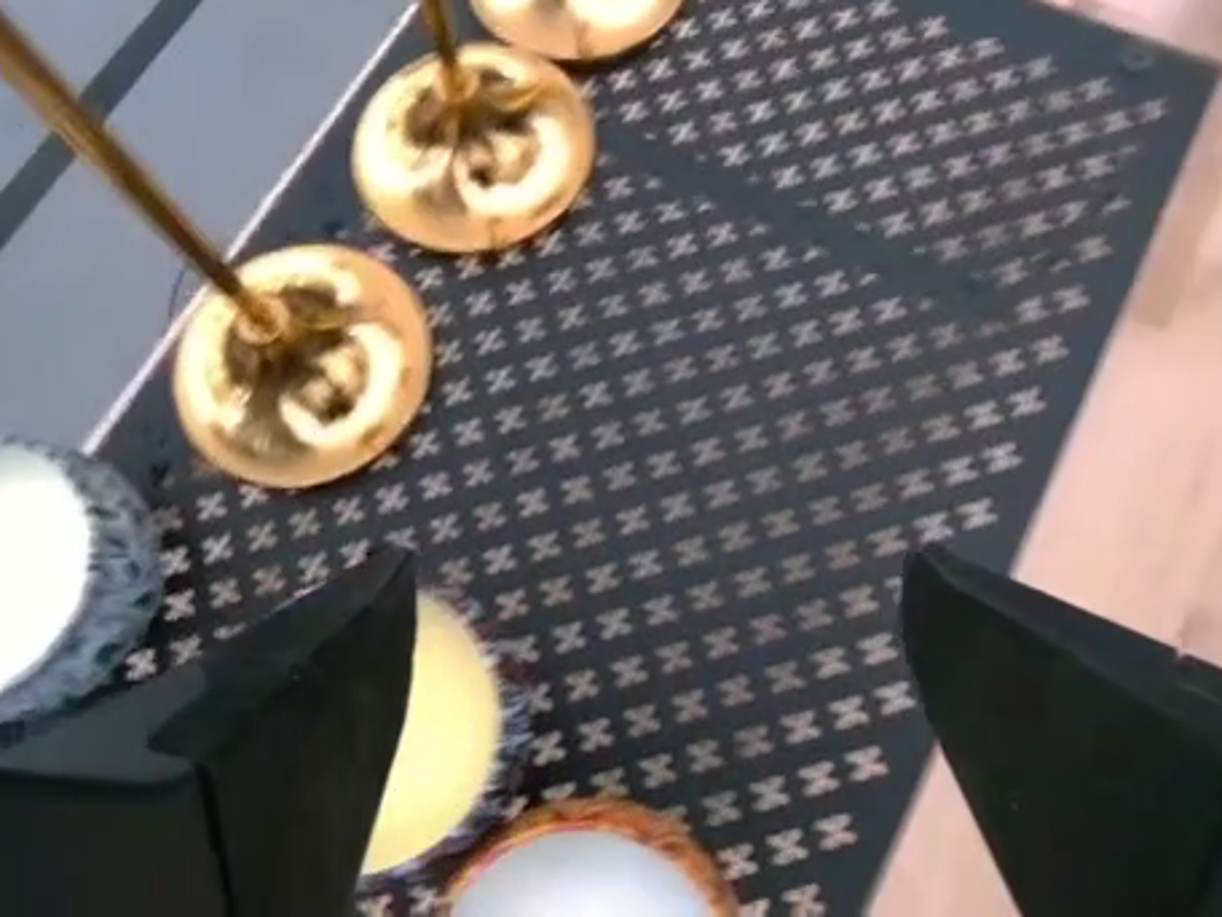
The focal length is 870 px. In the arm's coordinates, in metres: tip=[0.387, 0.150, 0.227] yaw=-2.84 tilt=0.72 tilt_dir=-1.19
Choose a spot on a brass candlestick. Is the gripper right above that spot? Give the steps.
Brass candlestick: pixel (478, 121)
Going straight down, the gripper lands at: (663, 679)
Offset right in the image: about -0.045 m
Offset up in the image: about 0.140 m
Image right, in the arm's axes = (cos(yaw), sin(yaw)) = (cos(-2.84), sin(-2.84)) = (-0.955, -0.297)
Image up, in the arm's axes = (-sin(yaw), cos(yaw)) = (0.297, -0.955)
Move = offset right * image right + offset up * image up = -0.045 * (-0.955, -0.297) + 0.140 * (0.297, -0.955) = (0.085, -0.120) m
Target = tip + move = (0.387, 0.150) + (0.085, -0.120) = (0.472, 0.030) m
Distance to move = sqrt(0.085^2 + (-0.120)^2) = 0.147 m
Lined up (within 0.02 m)? 0.147 >= 0.02, so no
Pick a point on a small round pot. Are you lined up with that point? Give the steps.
Small round pot: pixel (49, 618)
Going straight down, the gripper lands at: (663, 679)
Offset right in the image: about -0.126 m
Offset up in the image: about 0.009 m
Image right, in the arm's axes = (cos(yaw), sin(yaw)) = (cos(-2.84), sin(-2.84)) = (-0.955, -0.297)
Image up, in the arm's axes = (-sin(yaw), cos(yaw)) = (0.297, -0.955)
Move = offset right * image right + offset up * image up = -0.126 * (-0.955, -0.297) + 0.009 * (0.297, -0.955) = (0.123, 0.029) m
Target = tip + move = (0.387, 0.150) + (0.123, 0.029) = (0.510, 0.179) m
Distance to move = sqrt(0.123^2 + 0.029^2) = 0.126 m
Lined up (within 0.02 m)? 0.126 >= 0.02, so no
